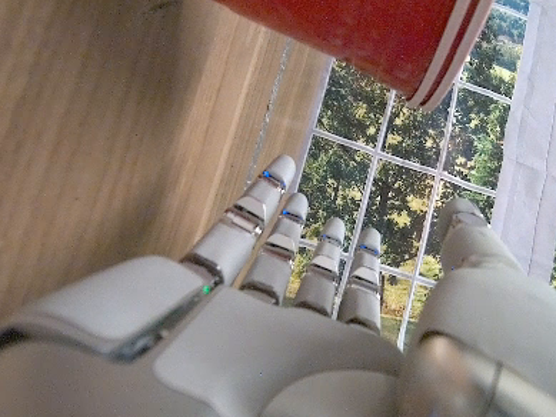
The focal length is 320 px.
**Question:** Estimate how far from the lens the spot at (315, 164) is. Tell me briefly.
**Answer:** Measured from the camera, the spot at (315, 164) is 0.62 metres away.

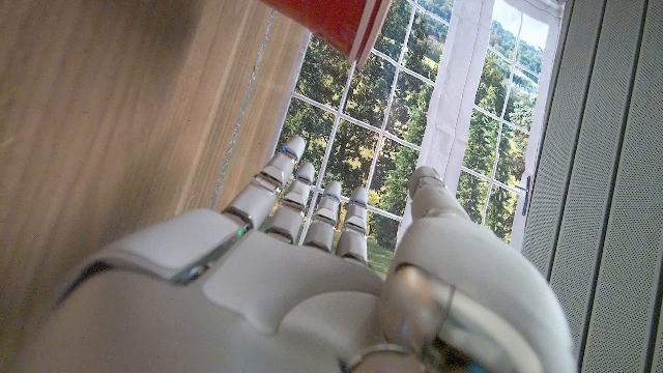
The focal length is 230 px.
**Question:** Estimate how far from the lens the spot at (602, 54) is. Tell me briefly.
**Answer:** Measured from the camera, the spot at (602, 54) is 1.38 metres away.

